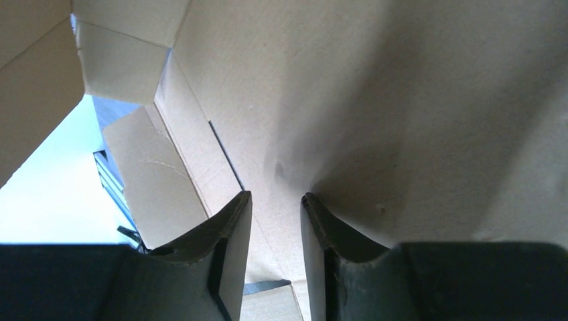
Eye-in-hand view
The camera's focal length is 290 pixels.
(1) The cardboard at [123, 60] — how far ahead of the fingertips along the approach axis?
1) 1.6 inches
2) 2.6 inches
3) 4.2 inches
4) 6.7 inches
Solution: 3
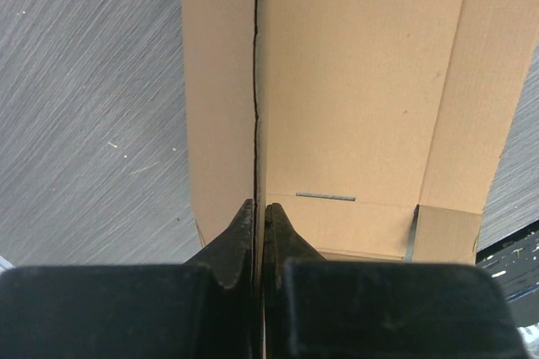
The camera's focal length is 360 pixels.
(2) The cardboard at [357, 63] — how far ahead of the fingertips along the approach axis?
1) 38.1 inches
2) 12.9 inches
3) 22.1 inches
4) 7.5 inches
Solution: 4
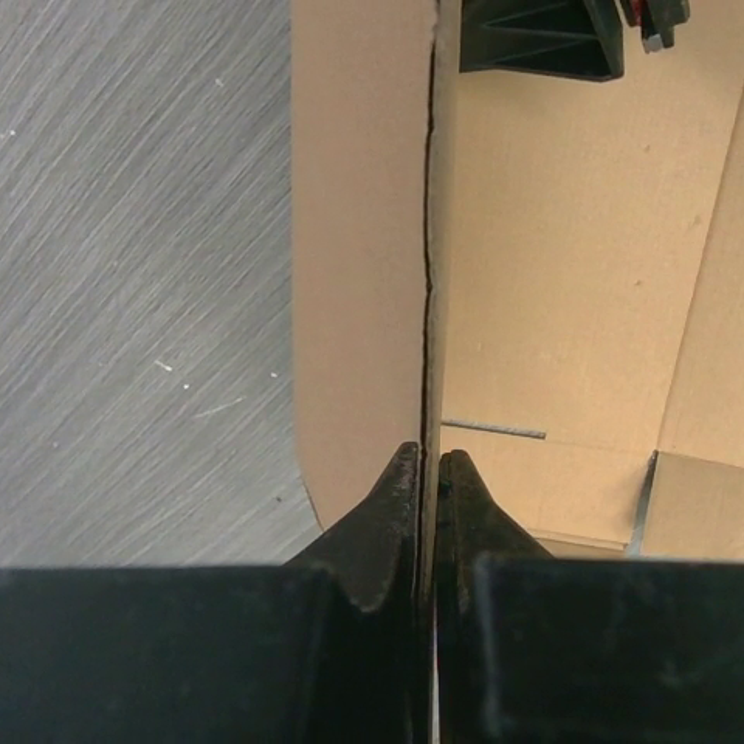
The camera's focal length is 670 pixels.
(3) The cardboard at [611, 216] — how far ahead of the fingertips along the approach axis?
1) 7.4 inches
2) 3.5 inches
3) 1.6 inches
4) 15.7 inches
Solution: 1
